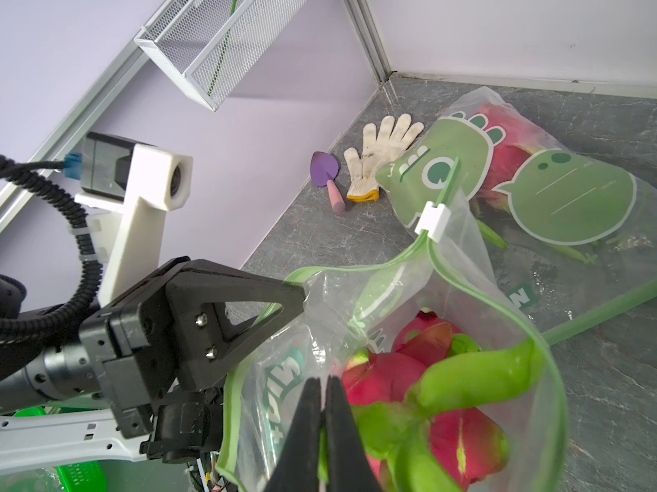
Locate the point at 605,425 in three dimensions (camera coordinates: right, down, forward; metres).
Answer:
(0.264, 0.160, 0.277)

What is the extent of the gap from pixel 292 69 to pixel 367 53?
20.9cm

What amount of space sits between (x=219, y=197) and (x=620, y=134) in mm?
669

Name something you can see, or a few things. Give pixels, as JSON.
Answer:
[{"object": "dragon fruit", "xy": [388, 375]}]

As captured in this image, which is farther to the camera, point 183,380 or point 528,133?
point 528,133

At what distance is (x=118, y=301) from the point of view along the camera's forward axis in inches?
5.56

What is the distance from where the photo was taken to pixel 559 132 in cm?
41.4

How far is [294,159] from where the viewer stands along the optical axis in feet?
2.201

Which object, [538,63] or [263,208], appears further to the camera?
[263,208]

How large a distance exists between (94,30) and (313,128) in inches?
16.51

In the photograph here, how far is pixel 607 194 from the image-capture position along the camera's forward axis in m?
0.291

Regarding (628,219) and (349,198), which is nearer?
(628,219)

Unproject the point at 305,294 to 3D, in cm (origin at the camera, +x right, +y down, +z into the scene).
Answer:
(-1.5, 2.9, 18.1)

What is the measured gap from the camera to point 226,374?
18.4 centimetres

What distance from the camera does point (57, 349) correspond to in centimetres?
14.9

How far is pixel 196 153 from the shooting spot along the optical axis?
21.38 inches

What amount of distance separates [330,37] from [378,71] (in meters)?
0.154

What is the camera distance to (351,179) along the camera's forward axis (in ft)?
1.920
